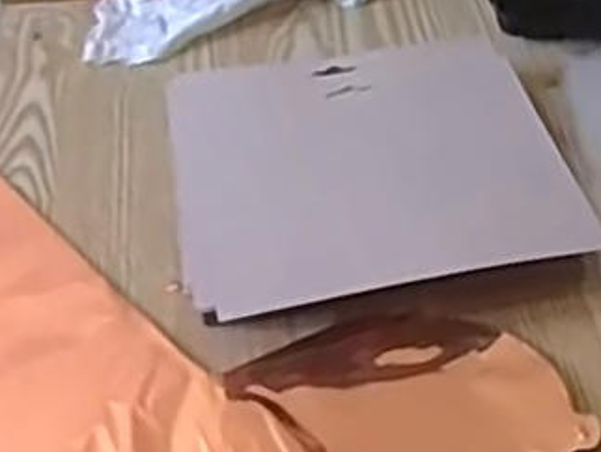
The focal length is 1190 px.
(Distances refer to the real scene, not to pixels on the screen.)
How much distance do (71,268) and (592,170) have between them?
29.4 centimetres

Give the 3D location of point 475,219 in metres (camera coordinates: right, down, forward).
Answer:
(0.089, -0.004, 0.609)

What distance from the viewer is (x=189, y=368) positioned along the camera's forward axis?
574mm

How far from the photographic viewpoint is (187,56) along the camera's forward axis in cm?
77.0

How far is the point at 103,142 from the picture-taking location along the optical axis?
2.332ft

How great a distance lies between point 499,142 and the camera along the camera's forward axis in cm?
63.8

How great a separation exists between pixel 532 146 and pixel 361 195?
0.317 ft

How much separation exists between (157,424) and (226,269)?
0.264 feet

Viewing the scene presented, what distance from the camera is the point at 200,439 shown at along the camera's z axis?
545 mm

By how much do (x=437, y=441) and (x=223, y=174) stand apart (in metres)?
0.185

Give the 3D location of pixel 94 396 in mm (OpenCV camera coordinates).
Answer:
(-96, 79, 566)

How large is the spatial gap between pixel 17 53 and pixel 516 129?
13.43 inches

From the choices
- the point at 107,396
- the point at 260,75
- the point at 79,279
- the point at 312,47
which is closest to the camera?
the point at 107,396

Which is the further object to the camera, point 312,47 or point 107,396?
point 312,47

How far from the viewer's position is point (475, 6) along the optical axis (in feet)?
2.581

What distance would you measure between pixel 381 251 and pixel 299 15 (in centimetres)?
25.5

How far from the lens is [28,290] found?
0.619m

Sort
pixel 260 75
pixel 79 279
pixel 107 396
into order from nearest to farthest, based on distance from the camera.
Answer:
pixel 107 396
pixel 79 279
pixel 260 75

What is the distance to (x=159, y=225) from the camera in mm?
654

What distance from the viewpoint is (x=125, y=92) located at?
2.437 ft

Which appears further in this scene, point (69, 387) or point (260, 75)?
point (260, 75)

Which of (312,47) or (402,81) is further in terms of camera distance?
(312,47)

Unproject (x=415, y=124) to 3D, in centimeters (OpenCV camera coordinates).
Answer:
(6.3, -5.6, 65.3)
